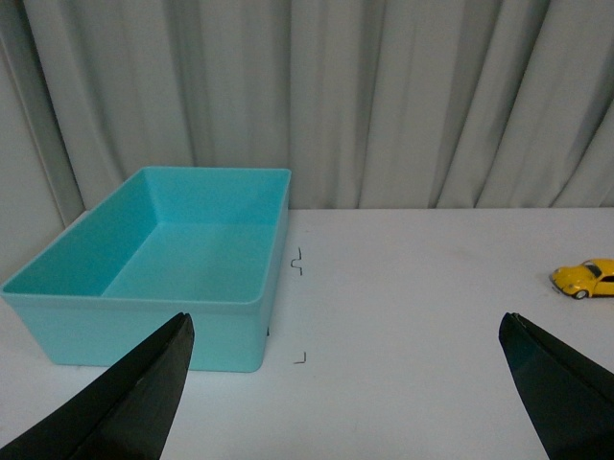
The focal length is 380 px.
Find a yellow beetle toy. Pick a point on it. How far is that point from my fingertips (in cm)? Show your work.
Where the fingertips would meet: at (340, 316), depth ≈ 10.2 cm
Yellow beetle toy: at (586, 278), depth ≈ 47.3 cm
Ahead = object depth - fingertip depth = 47.3 - 10.2 = 37.1 cm
Right of the fingertips ≈ 34.0 cm
Down from the fingertips ≈ 3.2 cm
Total distance = √(ahead² + right² + down²) = √(37.1² + 34.0² + 3.2²) = 50.4 cm
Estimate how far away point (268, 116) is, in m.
0.57
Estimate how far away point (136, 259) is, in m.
0.56
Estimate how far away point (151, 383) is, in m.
0.08
